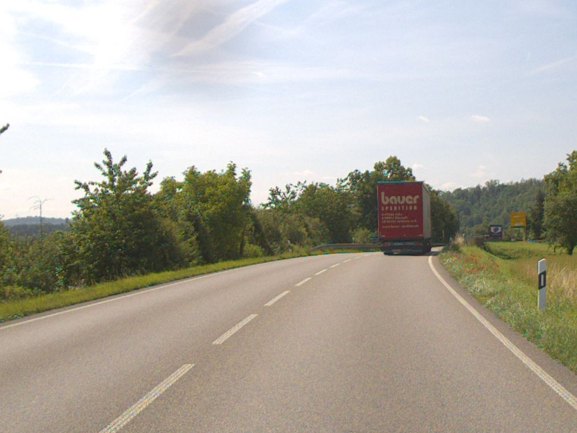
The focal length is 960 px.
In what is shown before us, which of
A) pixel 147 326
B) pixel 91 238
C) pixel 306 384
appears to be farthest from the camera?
pixel 91 238

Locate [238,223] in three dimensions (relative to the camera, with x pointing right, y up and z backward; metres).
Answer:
(-2.81, -0.37, -54.69)

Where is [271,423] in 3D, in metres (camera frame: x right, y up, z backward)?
(-0.13, -1.53, -7.50)

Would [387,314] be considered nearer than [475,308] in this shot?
Yes

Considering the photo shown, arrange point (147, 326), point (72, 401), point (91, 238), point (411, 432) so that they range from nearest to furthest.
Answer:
point (411, 432)
point (72, 401)
point (147, 326)
point (91, 238)

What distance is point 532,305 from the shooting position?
16.2 m

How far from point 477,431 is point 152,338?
6881mm

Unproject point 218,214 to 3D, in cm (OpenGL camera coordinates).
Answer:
(-375, 13, -5233)

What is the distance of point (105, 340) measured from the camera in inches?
506

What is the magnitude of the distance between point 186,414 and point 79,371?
106 inches

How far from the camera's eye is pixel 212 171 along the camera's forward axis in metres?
56.0

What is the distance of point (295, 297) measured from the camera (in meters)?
20.1

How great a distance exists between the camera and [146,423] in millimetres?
7446

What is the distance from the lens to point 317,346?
476 inches

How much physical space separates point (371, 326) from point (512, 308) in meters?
2.82

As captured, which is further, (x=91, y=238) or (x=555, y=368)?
(x=91, y=238)

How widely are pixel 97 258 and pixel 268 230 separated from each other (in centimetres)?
2989

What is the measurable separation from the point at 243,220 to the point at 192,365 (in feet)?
154

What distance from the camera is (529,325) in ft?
43.8

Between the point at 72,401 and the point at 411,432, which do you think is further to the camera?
the point at 72,401

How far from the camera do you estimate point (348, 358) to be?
11072 mm

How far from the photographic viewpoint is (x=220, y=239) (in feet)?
175

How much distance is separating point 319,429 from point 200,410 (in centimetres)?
113
